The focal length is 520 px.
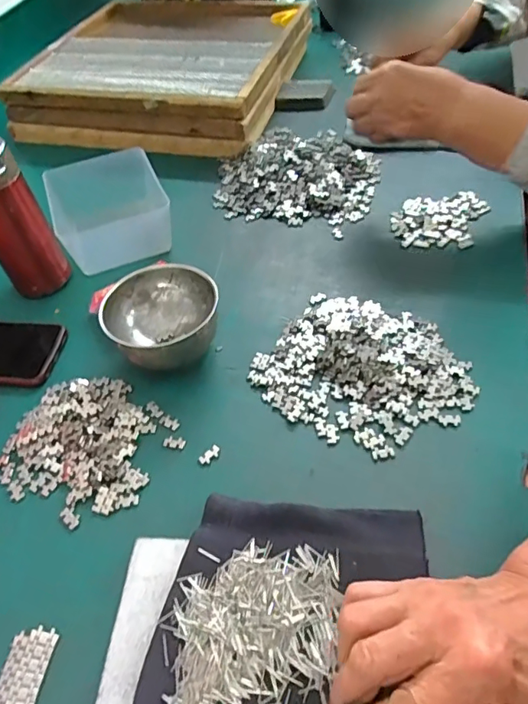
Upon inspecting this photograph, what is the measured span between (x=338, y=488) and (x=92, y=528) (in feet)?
0.637

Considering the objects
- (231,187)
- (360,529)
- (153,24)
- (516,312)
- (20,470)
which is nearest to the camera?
(360,529)

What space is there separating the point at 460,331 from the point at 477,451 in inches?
5.13

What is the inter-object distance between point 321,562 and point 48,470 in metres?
0.238

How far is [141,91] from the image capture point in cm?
72.6

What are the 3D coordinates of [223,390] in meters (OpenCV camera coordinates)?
(-0.037, 0.036, 0.480)

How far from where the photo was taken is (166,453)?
44.0 centimetres

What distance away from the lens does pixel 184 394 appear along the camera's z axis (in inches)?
18.81

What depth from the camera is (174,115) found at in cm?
71.6

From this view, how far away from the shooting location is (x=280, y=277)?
565 millimetres

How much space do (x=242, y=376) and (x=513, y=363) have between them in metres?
0.247

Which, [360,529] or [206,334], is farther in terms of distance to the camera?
[206,334]

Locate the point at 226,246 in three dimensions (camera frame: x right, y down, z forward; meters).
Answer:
(-0.043, -0.124, 0.604)

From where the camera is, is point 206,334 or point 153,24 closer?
point 206,334

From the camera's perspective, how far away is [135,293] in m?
0.508

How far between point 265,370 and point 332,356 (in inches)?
2.51

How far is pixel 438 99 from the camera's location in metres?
0.517

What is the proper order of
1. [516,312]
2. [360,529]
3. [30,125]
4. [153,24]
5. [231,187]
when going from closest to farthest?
[360,529] < [516,312] < [231,187] < [30,125] < [153,24]

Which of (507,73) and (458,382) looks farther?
(507,73)

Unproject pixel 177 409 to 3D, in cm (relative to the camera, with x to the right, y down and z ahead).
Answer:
(-7.9, 5.2, 46.6)

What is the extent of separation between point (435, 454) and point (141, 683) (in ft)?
0.870

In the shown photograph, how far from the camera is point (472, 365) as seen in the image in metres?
0.470

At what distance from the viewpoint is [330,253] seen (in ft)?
1.928
